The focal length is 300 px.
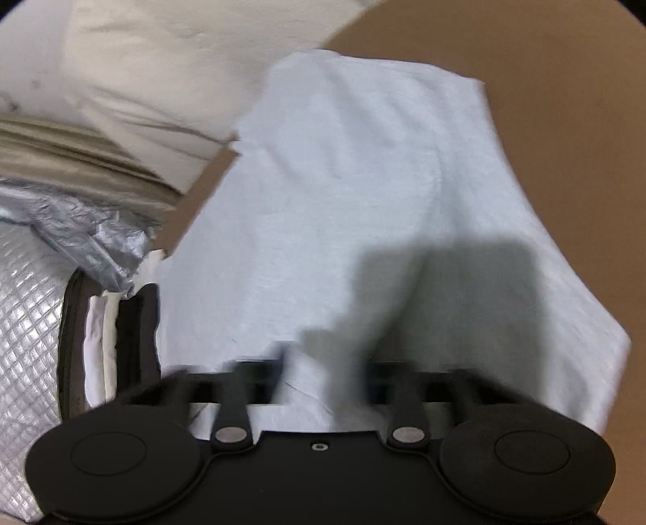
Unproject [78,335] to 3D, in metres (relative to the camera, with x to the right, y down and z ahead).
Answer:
(-1.024, 0.227, 0.974)

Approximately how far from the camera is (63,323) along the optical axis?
0.894 metres

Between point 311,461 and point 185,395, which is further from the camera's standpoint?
point 185,395

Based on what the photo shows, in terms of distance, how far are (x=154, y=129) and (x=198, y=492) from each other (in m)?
0.896

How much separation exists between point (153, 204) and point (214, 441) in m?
1.354

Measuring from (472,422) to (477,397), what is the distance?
17mm

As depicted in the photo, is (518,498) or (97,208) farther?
(97,208)

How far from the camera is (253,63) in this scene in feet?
1.571

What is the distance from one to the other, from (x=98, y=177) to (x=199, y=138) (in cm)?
67.8

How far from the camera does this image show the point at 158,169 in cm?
83.3

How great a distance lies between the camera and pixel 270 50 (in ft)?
1.482

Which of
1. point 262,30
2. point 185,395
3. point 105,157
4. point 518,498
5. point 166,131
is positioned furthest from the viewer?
point 105,157

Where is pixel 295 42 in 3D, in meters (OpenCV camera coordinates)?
(-0.041, -0.455, 0.433)

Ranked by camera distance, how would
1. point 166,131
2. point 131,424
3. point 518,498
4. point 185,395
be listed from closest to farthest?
point 518,498
point 131,424
point 185,395
point 166,131

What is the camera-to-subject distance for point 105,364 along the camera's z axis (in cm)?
49.1

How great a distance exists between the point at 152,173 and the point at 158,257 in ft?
2.507

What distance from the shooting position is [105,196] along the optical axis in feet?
3.391

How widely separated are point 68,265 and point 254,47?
113.5cm

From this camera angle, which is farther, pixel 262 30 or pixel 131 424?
pixel 262 30

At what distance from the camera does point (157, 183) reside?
114.6cm

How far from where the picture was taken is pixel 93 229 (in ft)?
3.392

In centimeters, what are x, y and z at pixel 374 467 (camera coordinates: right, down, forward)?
(1.1, 3.5, 4.8)

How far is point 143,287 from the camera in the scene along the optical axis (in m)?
0.564
